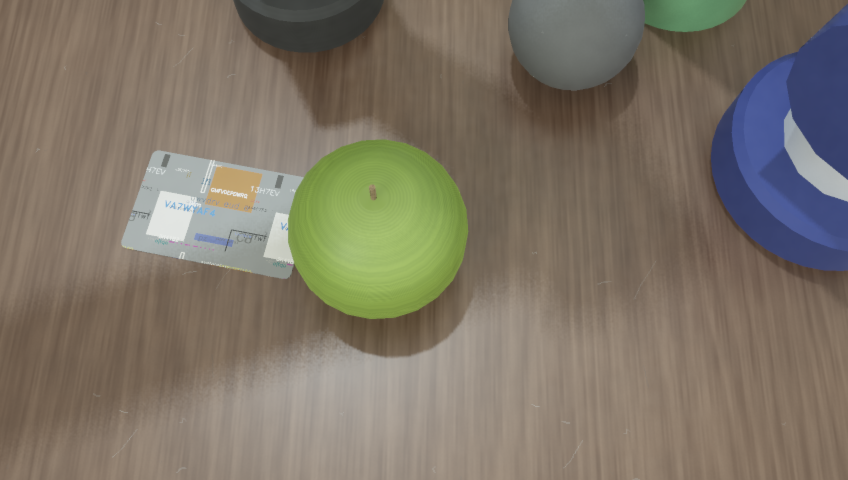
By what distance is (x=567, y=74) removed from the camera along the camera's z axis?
0.357m

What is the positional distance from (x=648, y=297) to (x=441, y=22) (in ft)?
0.607

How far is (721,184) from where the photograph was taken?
14.47 inches

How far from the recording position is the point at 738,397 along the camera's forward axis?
0.343 m

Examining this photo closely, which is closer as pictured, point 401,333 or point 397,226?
point 397,226

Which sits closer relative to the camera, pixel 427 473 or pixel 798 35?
pixel 427 473

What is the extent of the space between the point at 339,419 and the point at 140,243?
0.431ft

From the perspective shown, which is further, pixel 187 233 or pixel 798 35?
pixel 798 35

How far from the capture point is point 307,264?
30.7cm

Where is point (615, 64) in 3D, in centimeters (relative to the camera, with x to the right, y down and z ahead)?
(9.2, -8.4, 35.6)

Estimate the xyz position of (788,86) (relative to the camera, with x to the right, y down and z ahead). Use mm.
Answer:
(144, -61, 293)

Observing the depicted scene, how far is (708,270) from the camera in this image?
0.363 metres

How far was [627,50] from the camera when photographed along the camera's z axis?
35.3cm

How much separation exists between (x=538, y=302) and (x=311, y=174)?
12.6cm

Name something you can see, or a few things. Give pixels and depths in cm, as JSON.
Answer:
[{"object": "card", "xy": [214, 214], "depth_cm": 37.1}]

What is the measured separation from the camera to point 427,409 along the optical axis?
1.117 feet

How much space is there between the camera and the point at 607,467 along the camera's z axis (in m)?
0.332

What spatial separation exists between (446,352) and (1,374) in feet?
0.678
